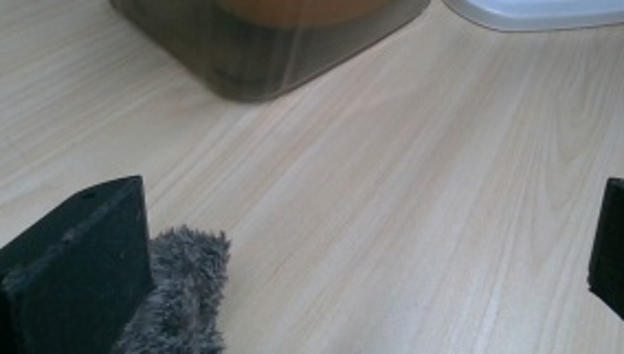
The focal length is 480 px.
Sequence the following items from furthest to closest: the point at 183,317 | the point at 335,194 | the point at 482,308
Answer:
the point at 335,194
the point at 482,308
the point at 183,317

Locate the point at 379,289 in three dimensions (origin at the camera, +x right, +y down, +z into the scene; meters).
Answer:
(0.027, 0.045, 0.190)

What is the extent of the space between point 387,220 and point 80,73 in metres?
0.16

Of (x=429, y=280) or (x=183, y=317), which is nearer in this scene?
(x=183, y=317)

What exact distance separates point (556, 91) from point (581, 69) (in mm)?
45

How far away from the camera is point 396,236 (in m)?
0.21

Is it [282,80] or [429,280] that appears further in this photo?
[282,80]

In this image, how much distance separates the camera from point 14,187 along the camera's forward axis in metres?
0.19

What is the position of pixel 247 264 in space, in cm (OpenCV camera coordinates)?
(-2.5, 3.4, 18.6)

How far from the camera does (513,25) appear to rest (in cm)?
34.2

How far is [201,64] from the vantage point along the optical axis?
0.780ft

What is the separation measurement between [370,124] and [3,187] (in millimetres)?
166

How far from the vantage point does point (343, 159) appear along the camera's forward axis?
231 millimetres

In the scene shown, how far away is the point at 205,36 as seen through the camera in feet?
0.73

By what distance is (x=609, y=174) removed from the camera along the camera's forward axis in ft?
0.87

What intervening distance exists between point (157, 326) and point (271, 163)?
112 millimetres

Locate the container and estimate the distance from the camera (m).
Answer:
(192,31), 0.227 m

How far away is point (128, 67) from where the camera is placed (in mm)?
240
